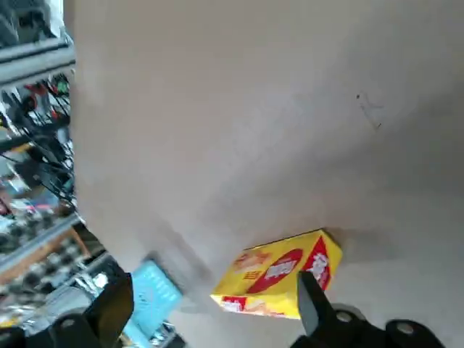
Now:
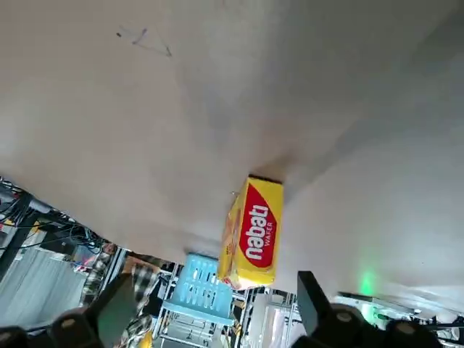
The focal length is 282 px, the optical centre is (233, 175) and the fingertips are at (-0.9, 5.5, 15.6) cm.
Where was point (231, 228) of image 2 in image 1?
[265, 260]
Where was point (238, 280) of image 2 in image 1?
[274, 306]
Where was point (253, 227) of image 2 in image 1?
[313, 269]
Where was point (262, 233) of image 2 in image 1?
[318, 277]
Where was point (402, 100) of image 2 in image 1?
out of view
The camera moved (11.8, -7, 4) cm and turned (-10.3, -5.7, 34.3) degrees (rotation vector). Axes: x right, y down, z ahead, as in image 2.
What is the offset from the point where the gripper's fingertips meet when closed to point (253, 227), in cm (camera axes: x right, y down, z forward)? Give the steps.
In image 1: (313, 269)
Lens distortion: small
Without the rotation = (313, 269) rotated by (10.3, 5.7, -34.3) degrees = (366, 151)
Parallax in x = 366 - 253 = 113 px
Pixels from centre = 366 - 233 = 133 px
Depth = (focal length × move right - pixels from centre × move ahead) / parallax = (282 × 11.8 - 133 × 4) / 113 = (3327.6 - 532) / 113 = 2795.6 / 113 = 24.7 cm
Right of the camera = (x - centre x) × depth / focal length = (253 - 233) × 24.7 / 282 = 1.8 cm
Down from the camera = (y - centre y) × depth / focal length = (227 - 175) × 24.7 / 282 = 4.6 cm
From the fingertips = (right, down, depth) - fingertips = (1.8, 4.6, 24.7) - (-0.9, 5.5, 15.6) = (2.7, -0.9, 9.1) cm
Would closing now pinch that exact spot? no
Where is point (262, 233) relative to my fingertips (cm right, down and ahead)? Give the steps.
In image 1: (318, 277)
Lens distortion: small
Without the rotation = (318, 277) rotated by (10.3, 5.7, -34.3) degrees = (374, 155)
Parallax in x = 374 - 262 = 112 px
Pixels from centre = 374 - 233 = 141 px
Depth = (focal length × move right - pixels from centre × move ahead) / parallax = (282 × 11.8 - 141 × 4) / 112 = (3327.6 - 564) / 112 = 2763.6 / 112 = 24.7 cm
Right of the camera = (x - centre x) × depth / focal length = (262 - 233) × 24.7 / 282 = 2.5 cm
Down from the camera = (y - centre y) × depth / focal length = (233 - 175) × 24.7 / 282 = 5.1 cm
From the fingertips = (right, down, depth) - fingertips = (2.5, 5.1, 24.7) - (-0.9, 5.5, 15.6) = (3.4, -0.4, 9.1) cm
Would closing now pinch that exact spot? no
